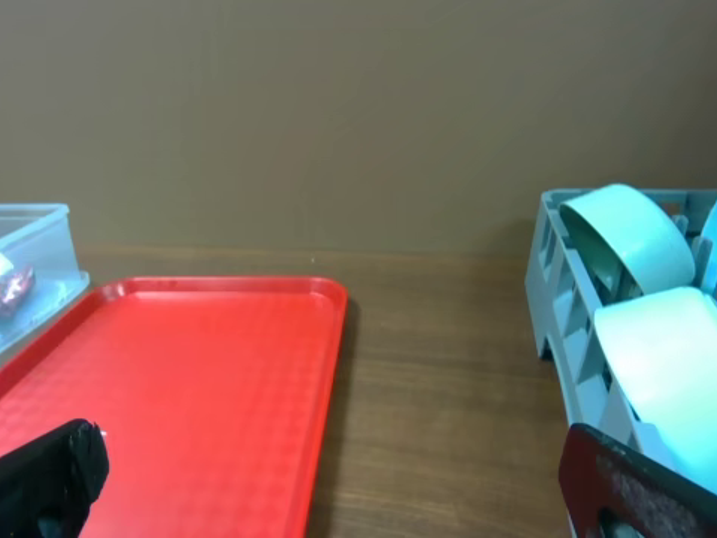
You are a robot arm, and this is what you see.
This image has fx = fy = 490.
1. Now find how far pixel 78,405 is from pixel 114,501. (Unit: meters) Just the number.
0.116
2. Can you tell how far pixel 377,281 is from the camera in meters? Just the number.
0.567
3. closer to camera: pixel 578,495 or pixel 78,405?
pixel 578,495
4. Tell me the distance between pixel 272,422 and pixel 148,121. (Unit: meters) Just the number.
0.451
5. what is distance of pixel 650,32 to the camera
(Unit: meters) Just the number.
0.487
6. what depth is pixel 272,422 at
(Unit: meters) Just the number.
0.362
